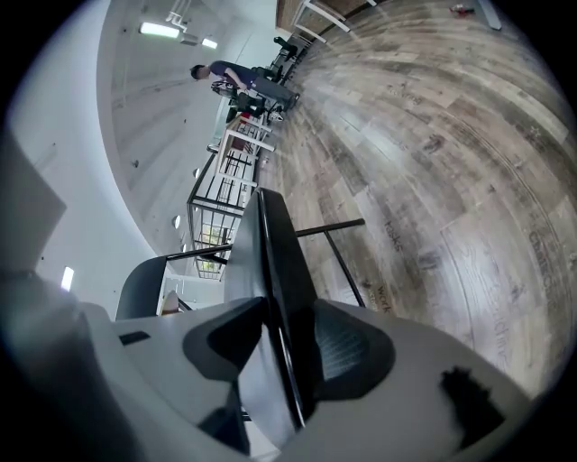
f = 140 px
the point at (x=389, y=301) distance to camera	0.327 m.
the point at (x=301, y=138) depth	1.086 m.
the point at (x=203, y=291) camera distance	4.495 m.
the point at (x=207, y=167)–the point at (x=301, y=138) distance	2.041 m.
